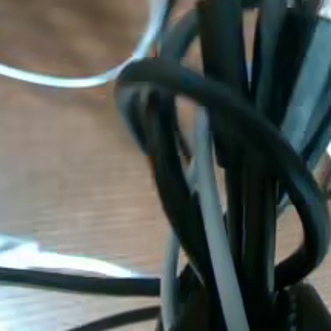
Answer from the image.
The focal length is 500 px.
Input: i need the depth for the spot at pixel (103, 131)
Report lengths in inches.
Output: The spot at pixel (103, 131) sits about 10.4 inches away.
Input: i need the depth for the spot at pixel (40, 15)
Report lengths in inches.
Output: The spot at pixel (40, 15) sits about 9.7 inches away.
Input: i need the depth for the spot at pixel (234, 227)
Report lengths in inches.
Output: The spot at pixel (234, 227) sits about 3.5 inches away.
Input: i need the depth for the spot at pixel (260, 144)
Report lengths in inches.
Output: The spot at pixel (260, 144) sits about 3.3 inches away.
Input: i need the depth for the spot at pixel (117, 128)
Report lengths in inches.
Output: The spot at pixel (117, 128) sits about 10.5 inches away.
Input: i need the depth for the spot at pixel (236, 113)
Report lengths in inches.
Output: The spot at pixel (236, 113) sits about 3.3 inches away.
